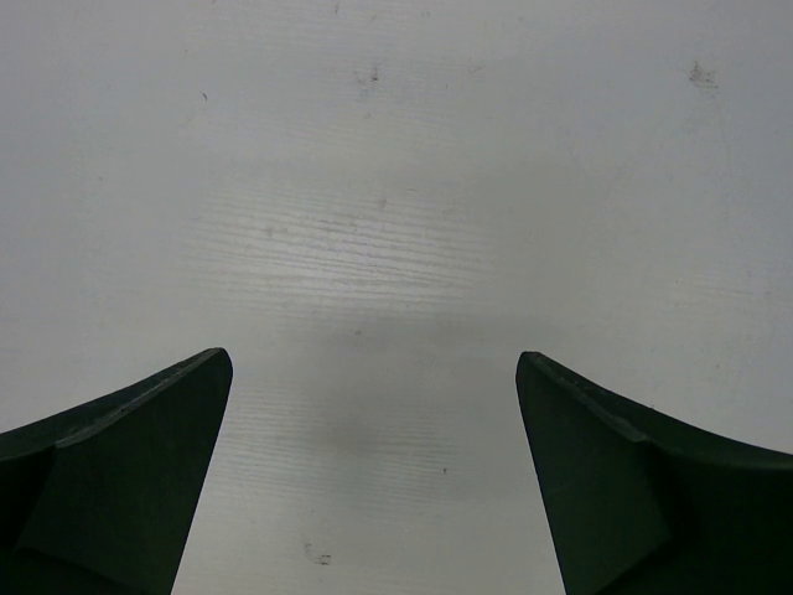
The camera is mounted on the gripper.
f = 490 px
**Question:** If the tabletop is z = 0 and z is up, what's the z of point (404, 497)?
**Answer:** 0 millimetres

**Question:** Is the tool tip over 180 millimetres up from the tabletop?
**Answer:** Nope

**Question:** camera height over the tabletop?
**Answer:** 273 millimetres

